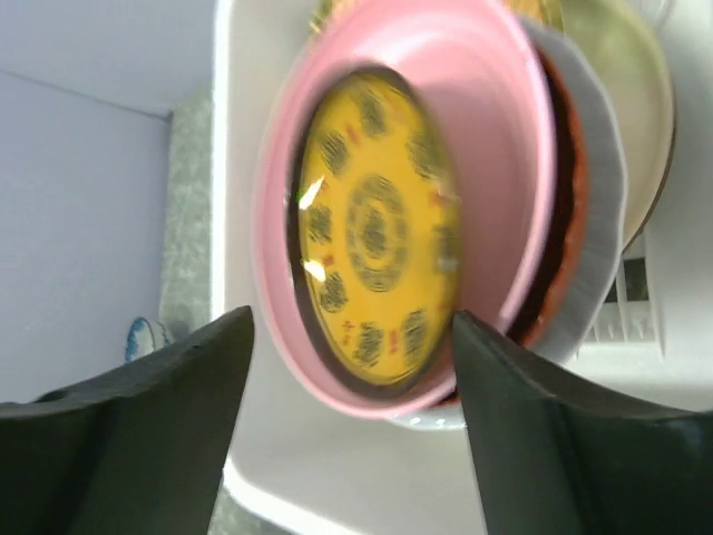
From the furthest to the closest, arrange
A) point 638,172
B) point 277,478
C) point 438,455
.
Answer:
1. point 438,455
2. point 277,478
3. point 638,172

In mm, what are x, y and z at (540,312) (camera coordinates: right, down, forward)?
(56, 15, 139)

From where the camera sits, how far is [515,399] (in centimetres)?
8.6

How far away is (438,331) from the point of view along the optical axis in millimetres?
179

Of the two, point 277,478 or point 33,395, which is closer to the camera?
point 277,478

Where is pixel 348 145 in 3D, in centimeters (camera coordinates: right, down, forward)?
(-0.9, -6.4, 23.2)

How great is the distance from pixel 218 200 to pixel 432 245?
0.526ft

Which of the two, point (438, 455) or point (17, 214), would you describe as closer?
point (438, 455)

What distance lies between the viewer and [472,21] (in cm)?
16.6

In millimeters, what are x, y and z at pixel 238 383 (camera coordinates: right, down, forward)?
(-39, 37, 137)

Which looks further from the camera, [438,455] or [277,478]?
[438,455]

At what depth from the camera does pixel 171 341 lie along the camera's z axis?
0.65 metres

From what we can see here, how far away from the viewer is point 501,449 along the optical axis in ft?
0.31

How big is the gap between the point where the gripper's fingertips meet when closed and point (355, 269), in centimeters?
8.1

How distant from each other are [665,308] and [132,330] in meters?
0.70

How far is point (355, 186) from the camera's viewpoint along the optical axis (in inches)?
9.06

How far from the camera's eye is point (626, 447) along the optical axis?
0.161 feet

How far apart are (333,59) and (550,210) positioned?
6.12 inches

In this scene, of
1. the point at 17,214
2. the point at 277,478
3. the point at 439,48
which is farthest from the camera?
the point at 17,214

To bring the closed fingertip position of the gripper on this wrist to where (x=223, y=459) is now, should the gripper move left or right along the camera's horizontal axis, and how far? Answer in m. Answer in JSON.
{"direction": "left", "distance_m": 0.034}

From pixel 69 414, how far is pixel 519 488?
0.08 m

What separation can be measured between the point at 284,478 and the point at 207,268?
0.45 meters

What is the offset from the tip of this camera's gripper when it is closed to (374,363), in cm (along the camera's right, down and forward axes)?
(1.0, 2.8, 6.0)

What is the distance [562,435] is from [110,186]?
828mm

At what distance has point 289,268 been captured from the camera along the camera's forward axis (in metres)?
0.26

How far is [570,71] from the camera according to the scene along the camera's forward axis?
155 mm

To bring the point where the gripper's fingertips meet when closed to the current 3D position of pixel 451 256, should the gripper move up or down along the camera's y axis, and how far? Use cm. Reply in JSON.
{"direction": "up", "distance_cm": 2.2}
